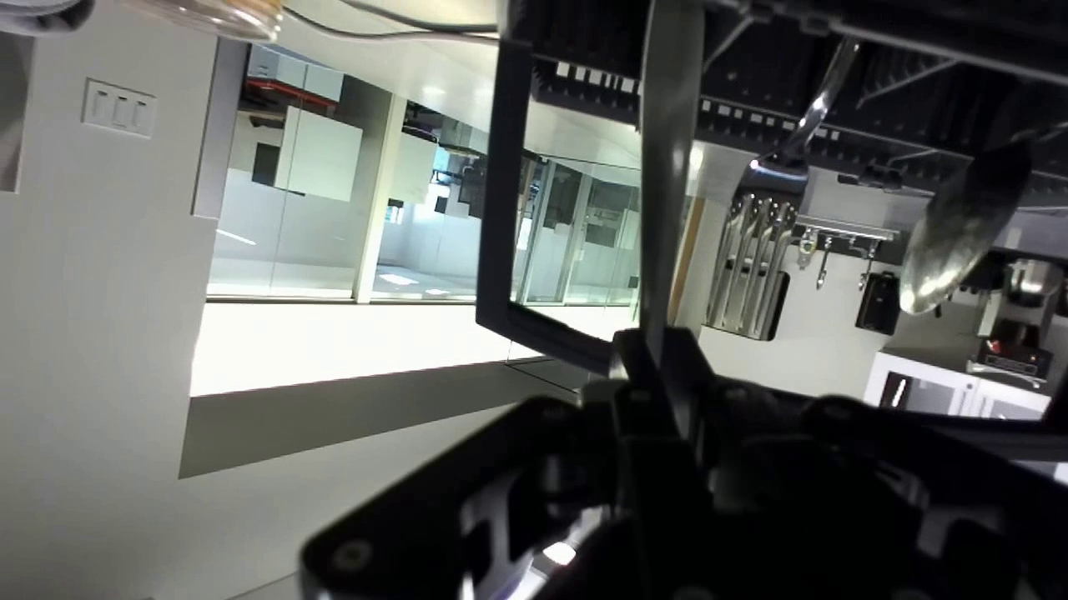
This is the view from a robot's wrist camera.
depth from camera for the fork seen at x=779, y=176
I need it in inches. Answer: 8.5 in
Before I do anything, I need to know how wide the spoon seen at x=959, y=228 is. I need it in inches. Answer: 1.0 in
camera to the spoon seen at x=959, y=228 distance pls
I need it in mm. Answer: 187 mm
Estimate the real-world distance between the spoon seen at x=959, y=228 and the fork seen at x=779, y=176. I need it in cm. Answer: 5.6 cm
